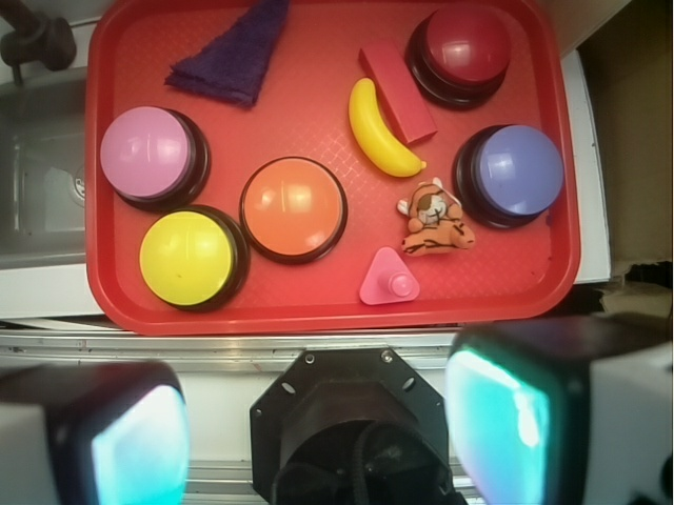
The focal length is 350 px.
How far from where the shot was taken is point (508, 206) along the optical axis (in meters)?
0.26

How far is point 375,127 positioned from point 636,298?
0.27m

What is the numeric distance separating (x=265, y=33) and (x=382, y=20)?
0.10 metres

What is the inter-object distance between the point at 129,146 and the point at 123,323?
0.460 ft

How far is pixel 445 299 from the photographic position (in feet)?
0.95

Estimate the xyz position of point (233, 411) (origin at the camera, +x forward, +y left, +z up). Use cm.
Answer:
(28.3, 7.2, -12.8)

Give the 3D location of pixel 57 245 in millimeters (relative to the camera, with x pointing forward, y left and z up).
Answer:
(286, 227, 10)

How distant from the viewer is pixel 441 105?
292 mm

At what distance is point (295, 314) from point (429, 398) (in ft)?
0.40

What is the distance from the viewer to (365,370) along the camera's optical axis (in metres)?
0.27

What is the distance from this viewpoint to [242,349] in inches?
11.16

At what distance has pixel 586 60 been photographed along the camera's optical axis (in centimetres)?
30.8

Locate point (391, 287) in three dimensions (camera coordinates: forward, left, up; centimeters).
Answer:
(23.7, -4.8, -2.1)

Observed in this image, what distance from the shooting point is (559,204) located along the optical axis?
28.5 cm

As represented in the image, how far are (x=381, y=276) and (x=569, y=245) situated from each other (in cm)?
16.3

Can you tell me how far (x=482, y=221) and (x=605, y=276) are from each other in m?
0.13

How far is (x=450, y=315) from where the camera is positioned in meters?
0.28

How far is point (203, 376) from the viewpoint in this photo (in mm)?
284
